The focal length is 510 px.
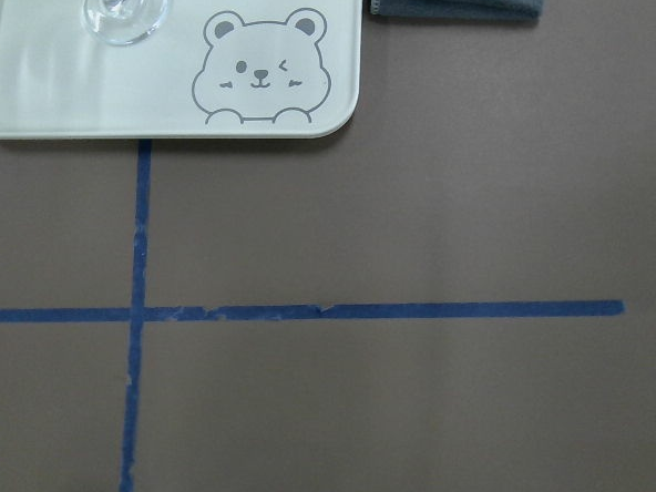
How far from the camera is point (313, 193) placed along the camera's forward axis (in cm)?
36.1

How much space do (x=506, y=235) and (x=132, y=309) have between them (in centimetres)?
26.3

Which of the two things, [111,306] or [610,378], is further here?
[111,306]

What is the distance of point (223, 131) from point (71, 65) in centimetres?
14.3

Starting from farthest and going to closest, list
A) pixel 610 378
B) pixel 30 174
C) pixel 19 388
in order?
pixel 30 174
pixel 19 388
pixel 610 378

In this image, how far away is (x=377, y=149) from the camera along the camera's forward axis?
360 mm

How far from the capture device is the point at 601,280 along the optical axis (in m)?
0.327

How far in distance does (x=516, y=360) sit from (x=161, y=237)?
0.257m

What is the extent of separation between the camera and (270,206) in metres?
0.363

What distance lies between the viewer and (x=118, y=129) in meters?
0.385

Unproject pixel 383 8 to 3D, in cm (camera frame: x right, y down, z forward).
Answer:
(4.0, -17.0, 36.5)

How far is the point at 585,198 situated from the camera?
0.336 m

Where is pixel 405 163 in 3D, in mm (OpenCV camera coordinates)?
(54, -58, 356)

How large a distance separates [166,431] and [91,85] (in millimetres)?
262

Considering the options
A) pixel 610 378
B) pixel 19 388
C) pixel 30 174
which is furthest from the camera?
pixel 30 174

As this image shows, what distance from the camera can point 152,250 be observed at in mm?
369

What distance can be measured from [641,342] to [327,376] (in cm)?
20.0

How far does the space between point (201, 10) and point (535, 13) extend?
0.806 ft

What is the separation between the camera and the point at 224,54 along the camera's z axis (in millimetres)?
385

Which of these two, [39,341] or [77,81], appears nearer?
[39,341]

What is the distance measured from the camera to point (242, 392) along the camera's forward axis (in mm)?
345

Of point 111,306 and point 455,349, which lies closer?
point 455,349

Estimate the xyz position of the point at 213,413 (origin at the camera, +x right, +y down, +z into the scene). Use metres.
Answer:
(-0.077, 0.112, 0.345)
